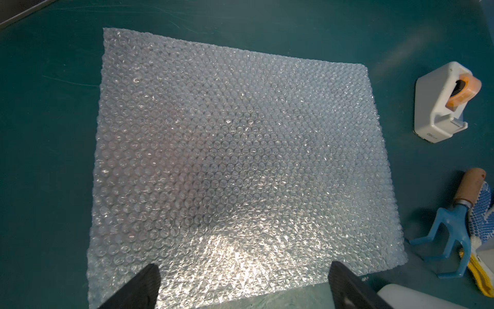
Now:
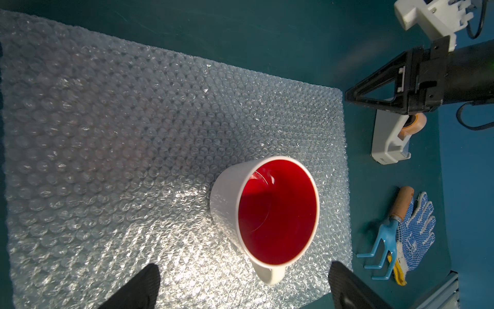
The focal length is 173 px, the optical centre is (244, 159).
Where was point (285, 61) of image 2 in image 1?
[302, 45]
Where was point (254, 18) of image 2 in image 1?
[272, 15]
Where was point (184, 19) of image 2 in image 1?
[216, 21]
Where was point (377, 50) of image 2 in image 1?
[406, 29]
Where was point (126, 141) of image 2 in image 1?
[173, 106]
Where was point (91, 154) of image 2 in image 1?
[149, 114]
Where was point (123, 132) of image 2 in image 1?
[171, 99]
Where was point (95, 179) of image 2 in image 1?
[150, 132]
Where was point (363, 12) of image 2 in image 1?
out of view
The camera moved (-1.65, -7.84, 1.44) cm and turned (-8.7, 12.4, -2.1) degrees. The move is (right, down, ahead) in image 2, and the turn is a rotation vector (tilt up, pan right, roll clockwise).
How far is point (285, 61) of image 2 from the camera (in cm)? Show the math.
Same point in image 1: (302, 45)
Lens distortion: small, but non-square pixels can throw off triangulation
Depth by eye: about 24.5 cm
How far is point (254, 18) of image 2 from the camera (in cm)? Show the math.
Same point in image 1: (272, 15)
Lens distortion: small, but non-square pixels can throw off triangulation
Depth by eye: about 22.6 cm
